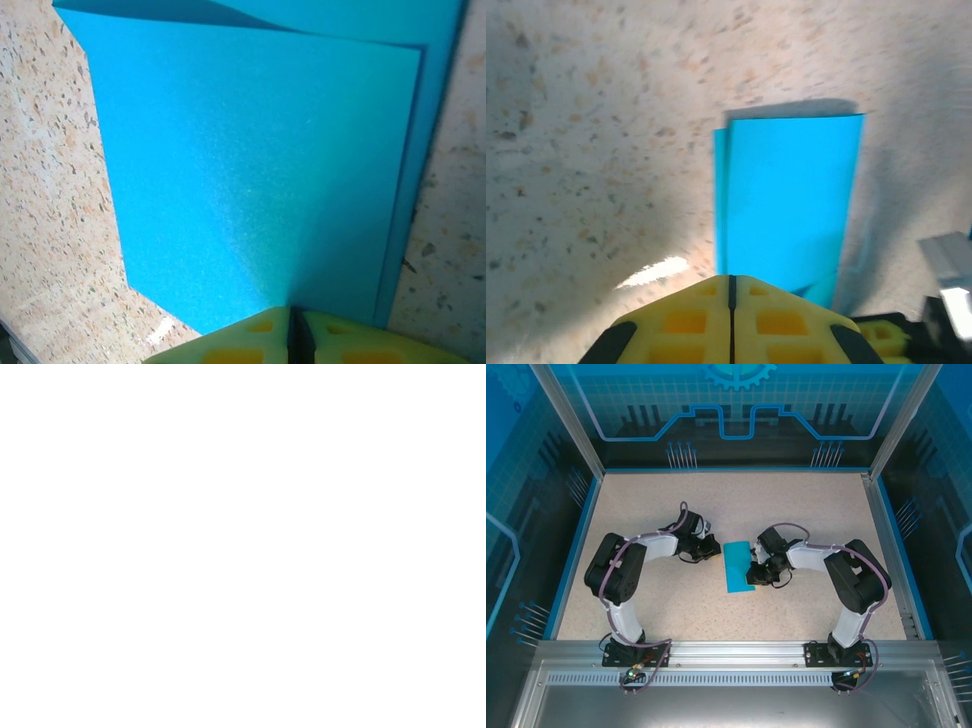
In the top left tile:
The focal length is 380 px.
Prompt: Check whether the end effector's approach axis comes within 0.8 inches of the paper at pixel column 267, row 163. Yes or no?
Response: no

